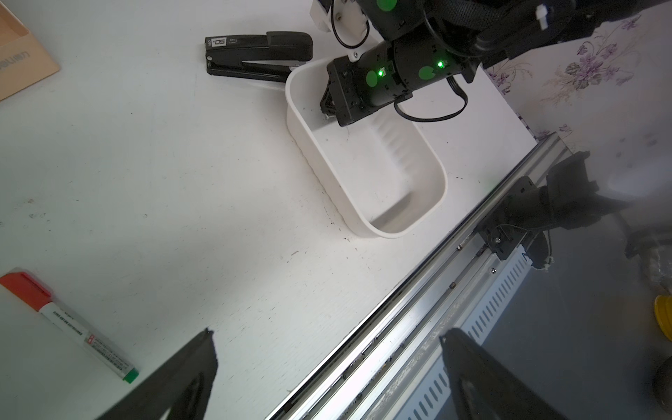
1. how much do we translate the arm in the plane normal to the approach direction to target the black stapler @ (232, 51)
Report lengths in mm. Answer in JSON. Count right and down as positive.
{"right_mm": -136, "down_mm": -120}
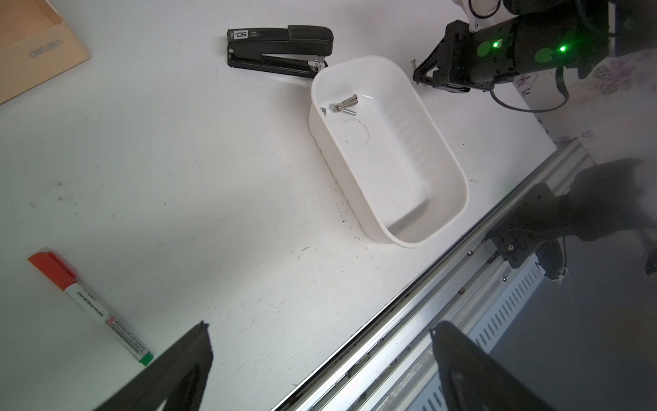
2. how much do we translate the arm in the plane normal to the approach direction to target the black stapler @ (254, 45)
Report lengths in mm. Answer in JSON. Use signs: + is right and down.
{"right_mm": -97, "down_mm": -126}
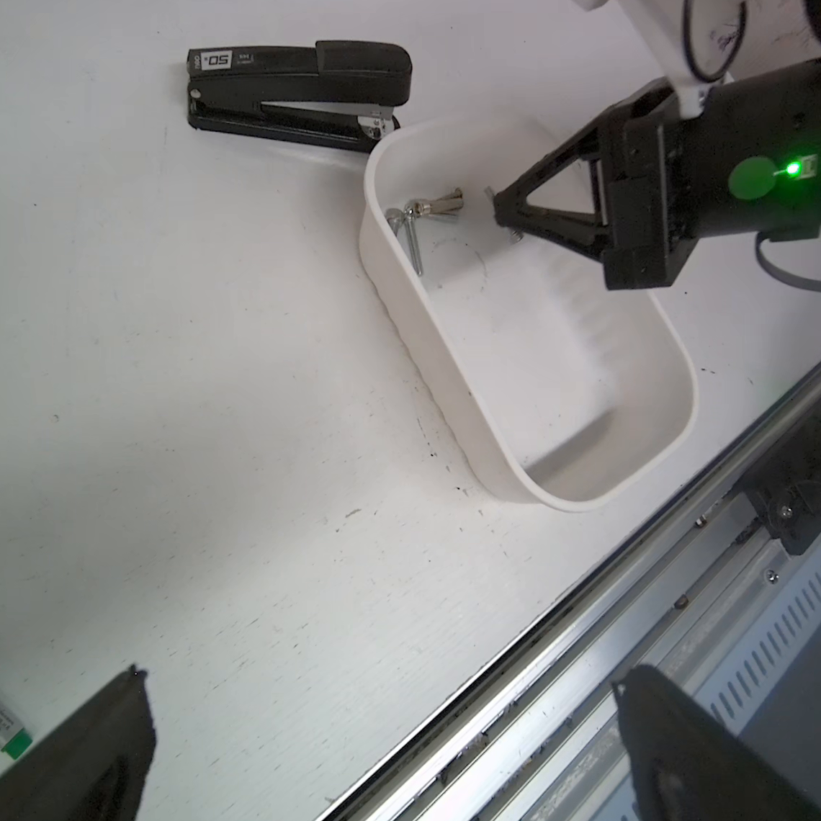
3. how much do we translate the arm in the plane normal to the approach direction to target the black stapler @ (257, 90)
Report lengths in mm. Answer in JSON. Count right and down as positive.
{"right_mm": -88, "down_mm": -124}
